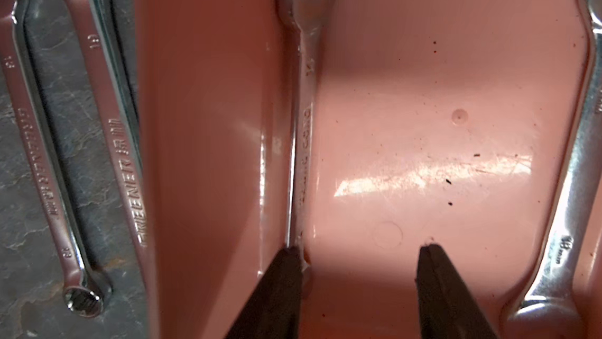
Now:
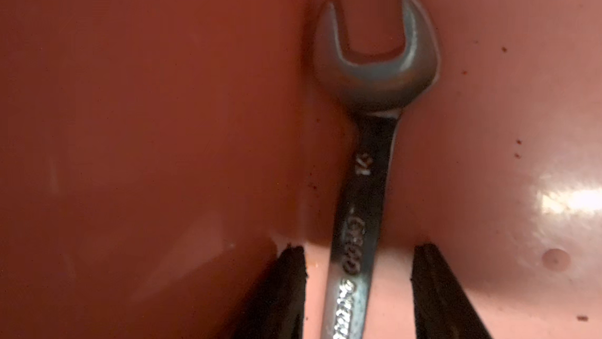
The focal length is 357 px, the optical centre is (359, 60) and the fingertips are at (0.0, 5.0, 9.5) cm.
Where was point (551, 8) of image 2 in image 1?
out of view
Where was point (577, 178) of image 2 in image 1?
[468, 63]
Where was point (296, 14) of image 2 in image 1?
out of view
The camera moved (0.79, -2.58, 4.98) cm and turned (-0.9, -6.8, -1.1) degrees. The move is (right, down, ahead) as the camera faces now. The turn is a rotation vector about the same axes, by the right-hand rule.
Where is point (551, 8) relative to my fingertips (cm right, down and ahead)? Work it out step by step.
Match in image 1: out of view, so can't triangulate
Depth by eye ≈ 7.5 cm
Right of the camera = (x − centre x) × depth ÷ focal length = (551 − 359) × 7.5 ÷ 357 = 4.0 cm
Down from the camera = (y − centre y) × depth ÷ focal length = (8 − 60) × 7.5 ÷ 357 = -1.1 cm
Offset = (right, down, depth) − fingertips = (4.0, -1.1, 7.5) − (0.0, 5.0, 9.5) = (4.0, -6.1, -2.0) cm
Between the fingers? no
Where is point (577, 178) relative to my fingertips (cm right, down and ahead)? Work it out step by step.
Match in image 1: (468, 63)
Lens distortion: small
With the camera's turn undone = (468, 63) rotated by (0.9, 6.8, 1.1) degrees = (516, 60)
Parallax in y = 60 − 178 = -118 px
Pixels from centre = 60 − 60 = 0 px
Depth = (focal length × move down − pixels from centre × move ahead) ÷ parallax = (357 × (-2.58) − 0 × 4.98) ÷ (-118) = (-921.06 − 0) ÷ (-118) = -921.06 ÷ (-118) = 7.8 cm
Right of the camera ≈ 4.8 cm
Down from the camera ≈ 2.4 cm
Offset = (right, down, depth) − fingertips = (4.8, 2.4, 7.8) − (0.0, 5.0, 9.5) = (4.8, -2.6, -1.7) cm
Between the fingers? no
